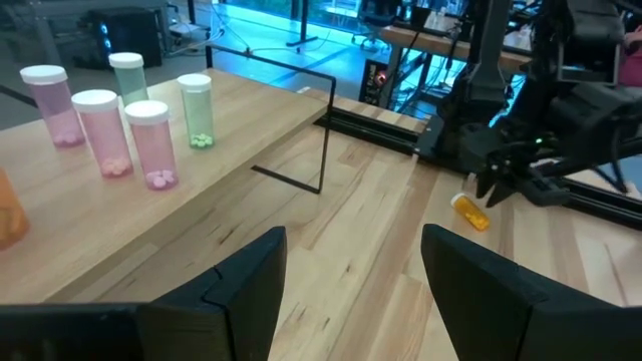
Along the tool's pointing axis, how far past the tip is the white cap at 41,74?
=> 15.8 cm from the fingertips.
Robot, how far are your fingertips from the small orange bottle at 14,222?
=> Something like 20.8 cm.
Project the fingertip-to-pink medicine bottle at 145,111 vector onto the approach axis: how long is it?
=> About 12.1 cm, forward only.
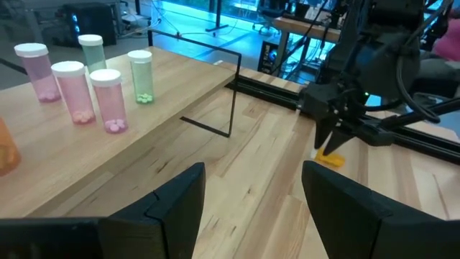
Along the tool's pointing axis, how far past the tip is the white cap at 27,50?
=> 15.6 cm from the fingertips.
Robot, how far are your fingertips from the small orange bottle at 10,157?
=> Something like 20.7 cm.
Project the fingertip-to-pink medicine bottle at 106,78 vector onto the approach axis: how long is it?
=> About 11.9 cm, forward only.
